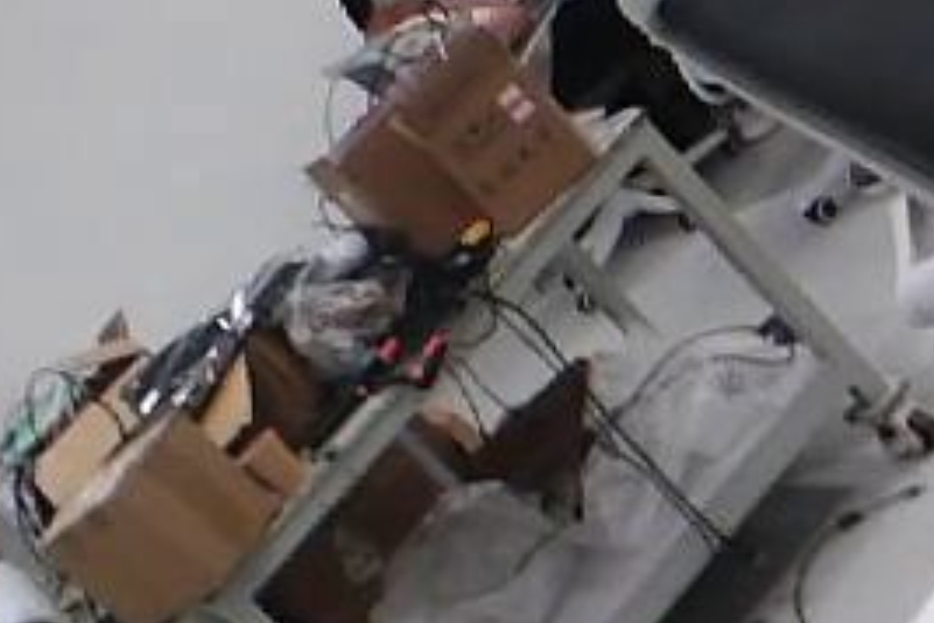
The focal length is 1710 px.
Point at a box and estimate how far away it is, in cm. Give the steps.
Pixel: (155, 533)
Endpoints: (94, 596), (227, 457)
Span in the image = √((227 − 94)² + (596 − 457)²) = 192 px
Physical span ≈ 26.1 cm
Depth = focal length × physical span ÷ span in the image = 1710 × 26.1 ÷ 192 = 232.5 cm
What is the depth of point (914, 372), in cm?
274.0
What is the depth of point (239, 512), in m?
2.28
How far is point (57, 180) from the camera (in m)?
3.80
